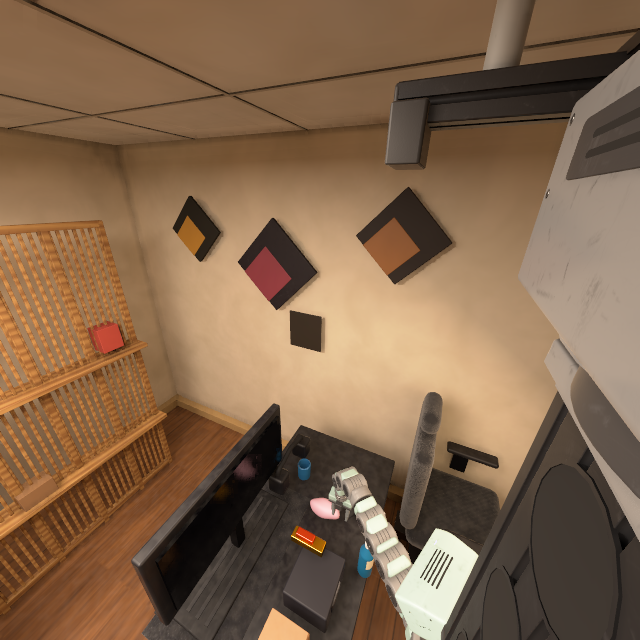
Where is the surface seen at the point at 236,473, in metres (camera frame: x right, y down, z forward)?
(-0.350, 0.643, 1.137)

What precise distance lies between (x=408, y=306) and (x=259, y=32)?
1418mm

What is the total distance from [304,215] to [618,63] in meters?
1.674

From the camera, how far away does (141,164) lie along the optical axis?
2231 millimetres

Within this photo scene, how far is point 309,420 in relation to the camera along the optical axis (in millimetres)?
2509

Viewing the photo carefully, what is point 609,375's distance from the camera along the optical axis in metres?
0.080

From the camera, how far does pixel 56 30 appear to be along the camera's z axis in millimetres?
663

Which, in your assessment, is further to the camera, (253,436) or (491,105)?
(253,436)

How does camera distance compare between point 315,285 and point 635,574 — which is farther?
point 315,285

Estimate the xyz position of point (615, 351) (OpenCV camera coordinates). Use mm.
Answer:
(87, 9, 80)

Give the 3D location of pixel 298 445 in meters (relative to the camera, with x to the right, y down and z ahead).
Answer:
(-0.135, 0.787, 1.702)

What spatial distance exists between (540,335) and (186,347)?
3.001 metres

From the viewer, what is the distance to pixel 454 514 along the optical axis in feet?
5.547

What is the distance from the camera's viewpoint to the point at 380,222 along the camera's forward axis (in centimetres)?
154.6

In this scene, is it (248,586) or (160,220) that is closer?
(248,586)

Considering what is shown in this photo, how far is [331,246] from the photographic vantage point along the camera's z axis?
179.3cm

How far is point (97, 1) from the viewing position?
558mm

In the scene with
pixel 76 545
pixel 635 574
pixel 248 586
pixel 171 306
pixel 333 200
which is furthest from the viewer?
pixel 171 306

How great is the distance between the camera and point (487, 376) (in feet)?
5.492

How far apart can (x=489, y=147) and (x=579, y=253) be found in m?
1.565

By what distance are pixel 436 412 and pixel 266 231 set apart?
5.080ft

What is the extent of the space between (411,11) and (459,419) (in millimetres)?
2005

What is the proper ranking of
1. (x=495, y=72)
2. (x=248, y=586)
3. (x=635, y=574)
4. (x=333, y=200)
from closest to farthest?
1. (x=635, y=574)
2. (x=495, y=72)
3. (x=248, y=586)
4. (x=333, y=200)
